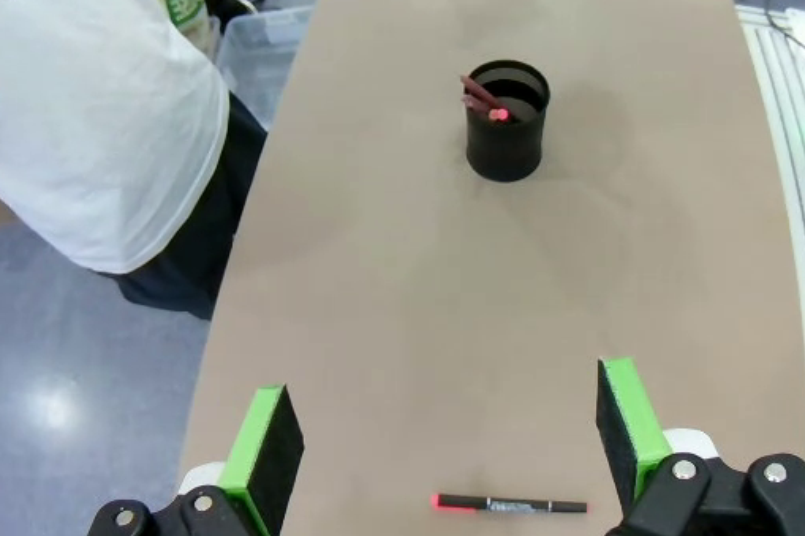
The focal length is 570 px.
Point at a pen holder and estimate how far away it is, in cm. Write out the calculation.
Pixel: (505, 147)
Edge pixels: (506, 60), (506, 182)
Span in pixels = 182 - 60 = 122 px
Physical span ≈ 12.5 cm
Depth = focal length · physical span / span in pixels = 570 · 12.5 / 122 = 58.4 cm
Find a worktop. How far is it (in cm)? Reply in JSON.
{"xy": [562, 312], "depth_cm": 53.0}
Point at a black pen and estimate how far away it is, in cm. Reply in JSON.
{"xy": [508, 503], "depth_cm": 44.3}
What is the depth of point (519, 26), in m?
0.70
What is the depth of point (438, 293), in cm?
54.7
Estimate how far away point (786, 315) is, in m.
0.51
